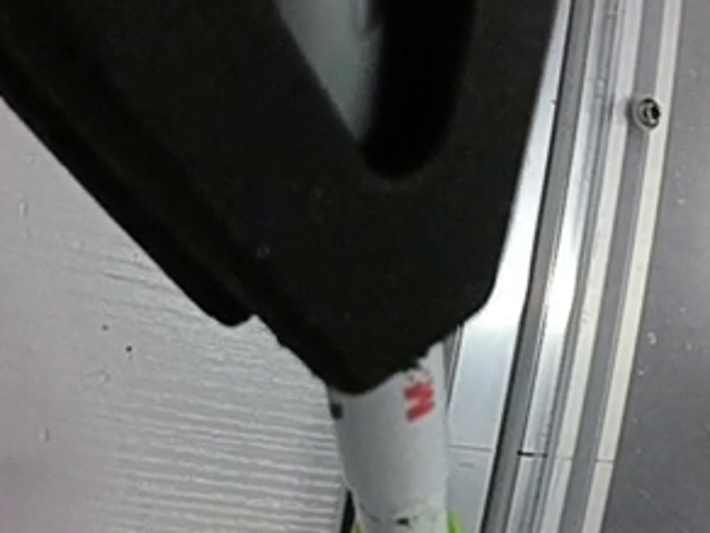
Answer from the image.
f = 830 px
- Between pixel x=514, y=449 and pixel x=541, y=371, how far is it? Answer in cm. Digits only.
= 2.7
- What's the 3D distance pixel x=113, y=529 to pixel x=25, y=446? Answer in cm. Digits only.
= 3.4
- Camera-to-pixel x=317, y=507 range? Answer in cm. Digits only.
= 24.7
- which one is more distant pixel x=25, y=446 or pixel x=541, y=371
= pixel x=541, y=371
